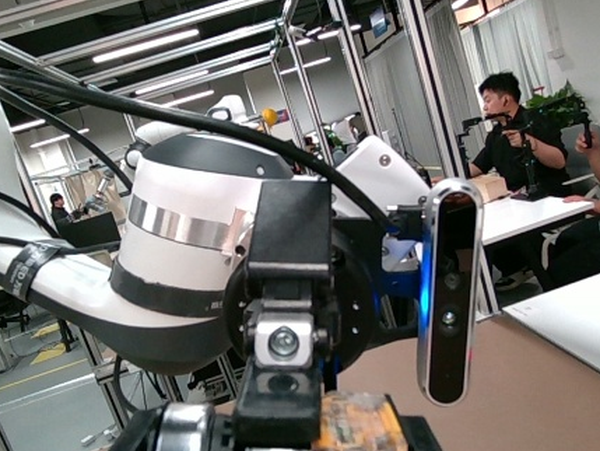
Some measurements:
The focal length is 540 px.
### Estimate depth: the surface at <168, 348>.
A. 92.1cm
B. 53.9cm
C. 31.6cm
C.

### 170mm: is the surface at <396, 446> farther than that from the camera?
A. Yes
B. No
B.

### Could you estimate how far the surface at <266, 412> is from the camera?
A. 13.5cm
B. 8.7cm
A.

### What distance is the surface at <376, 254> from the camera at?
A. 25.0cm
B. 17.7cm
A.

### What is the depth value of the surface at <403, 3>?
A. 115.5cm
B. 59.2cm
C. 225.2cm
A.

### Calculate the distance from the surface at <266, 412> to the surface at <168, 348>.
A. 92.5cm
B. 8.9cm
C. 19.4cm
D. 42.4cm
C.

